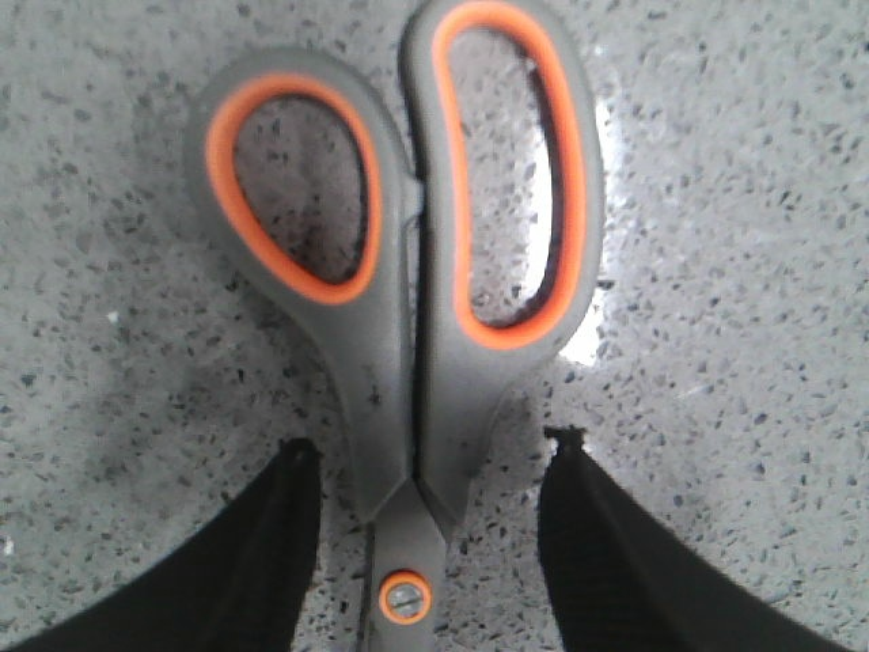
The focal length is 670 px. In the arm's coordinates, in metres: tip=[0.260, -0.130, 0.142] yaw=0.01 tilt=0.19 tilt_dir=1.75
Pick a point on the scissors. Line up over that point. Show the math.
Scissors: pixel (378, 347)
Where the gripper would land: (434, 453)
Offset right in the picture ≈ -0.012 m
Offset up in the picture ≈ 0.020 m
Picture right, in the arm's axes = (cos(yaw), sin(yaw)) = (cos(0.01), sin(0.01)) = (1.000, 0.010)
Picture up, in the arm's axes = (-sin(yaw), cos(yaw)) = (-0.010, 1.000)
Move = offset right × picture right + offset up × picture up = -0.012 × (1.000, 0.010) + 0.020 × (-0.010, 1.000) = (-0.012, 0.020) m
New position = tip + move = (0.260, -0.130) + (-0.012, 0.020) = (0.248, -0.110) m
Distance to move = √((-0.012)² + 0.020²) = 0.023 m
Lined up before moving (within 0.02 m)? 0.023 ≥ 0.02, so no
